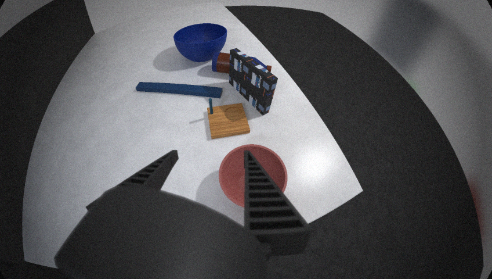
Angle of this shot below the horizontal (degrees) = 58
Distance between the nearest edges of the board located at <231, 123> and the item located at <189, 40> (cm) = 19.9
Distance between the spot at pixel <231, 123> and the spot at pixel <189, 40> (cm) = 41.3
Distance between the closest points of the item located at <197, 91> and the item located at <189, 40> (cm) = 10.9
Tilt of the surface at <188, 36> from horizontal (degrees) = 73
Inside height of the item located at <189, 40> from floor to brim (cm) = 9.0
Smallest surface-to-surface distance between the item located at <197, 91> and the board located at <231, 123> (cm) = 3.8
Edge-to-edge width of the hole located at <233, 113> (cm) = 4.2
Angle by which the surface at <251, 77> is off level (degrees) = 90
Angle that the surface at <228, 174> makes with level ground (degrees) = 59
